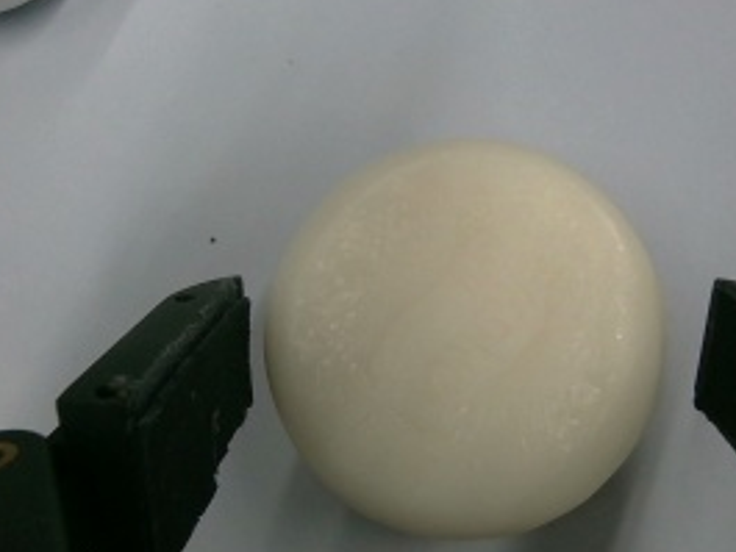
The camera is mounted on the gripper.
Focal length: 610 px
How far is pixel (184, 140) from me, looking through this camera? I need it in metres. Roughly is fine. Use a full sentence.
Along the camera's viewing axis, pixel (184, 140) is 0.15 m out.
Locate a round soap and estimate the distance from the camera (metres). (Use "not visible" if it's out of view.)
(465, 359), 0.09 m
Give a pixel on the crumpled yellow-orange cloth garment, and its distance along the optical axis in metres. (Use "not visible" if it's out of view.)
not visible
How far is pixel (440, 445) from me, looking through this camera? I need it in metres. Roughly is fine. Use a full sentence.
Pixel (440, 445) lies at roughly 0.09 m from the camera.
